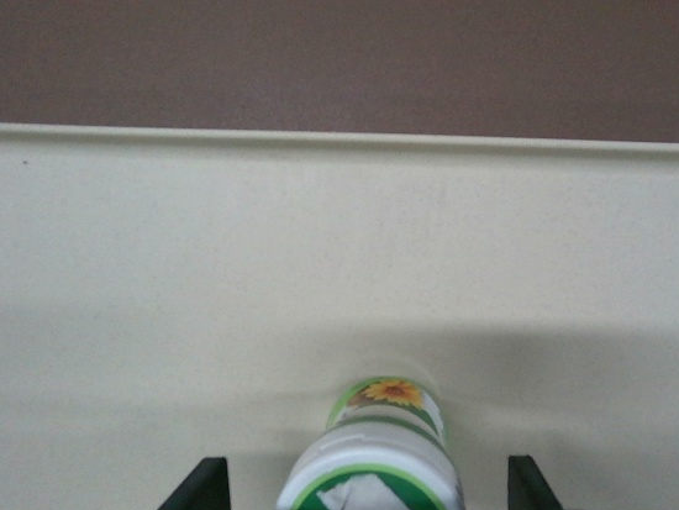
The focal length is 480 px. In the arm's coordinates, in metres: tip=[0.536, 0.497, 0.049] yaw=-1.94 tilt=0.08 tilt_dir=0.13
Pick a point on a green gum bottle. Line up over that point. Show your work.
Green gum bottle: at (370, 500)
Going straight down, the gripper lands at: (370, 460)
Error right in the image ≈ 0.003 m
Error up in the image ≈ 0.001 m
Image right, in the arm's axes = (cos(yaw), sin(yaw)) = (cos(-1.94), sin(-1.94)) = (-0.361, -0.933)
Image up, in the arm's axes = (-sin(yaw), cos(yaw)) = (0.933, -0.361)
Move = error right × image right + error up × image up = 0.003 × (-0.361, -0.933) + 0.001 × (0.933, -0.361) = (0.000, -0.003) m
New position = tip + move = (0.536, 0.497) + (0.000, -0.003) = (0.536, 0.494) m
Length of the move = √(0.000² + (-0.003)²) = 0.003 m
Lined up already (within 0.02 m)? 0.003 < 0.02, so yes
